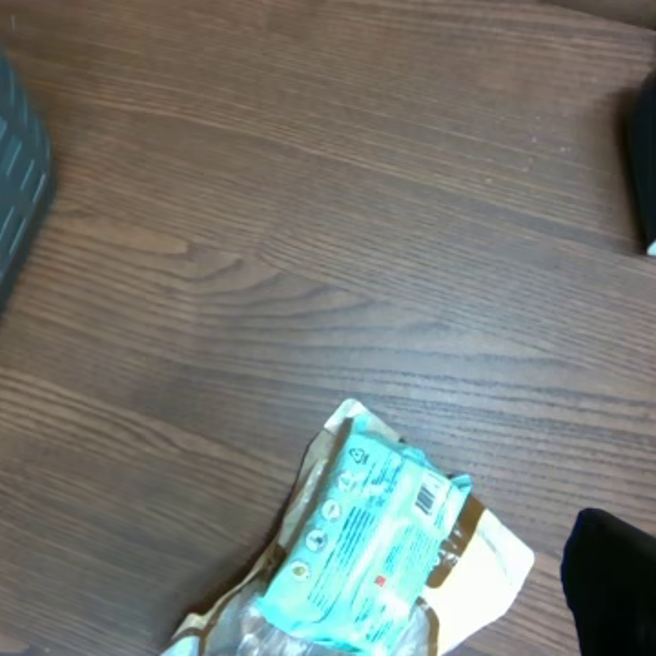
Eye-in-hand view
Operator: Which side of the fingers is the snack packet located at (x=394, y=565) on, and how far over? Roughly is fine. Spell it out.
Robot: Right seven centimetres
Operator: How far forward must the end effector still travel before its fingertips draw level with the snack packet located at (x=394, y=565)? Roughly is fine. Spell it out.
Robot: Seventeen centimetres
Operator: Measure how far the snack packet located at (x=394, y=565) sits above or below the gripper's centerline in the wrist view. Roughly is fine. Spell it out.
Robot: Down nineteen centimetres
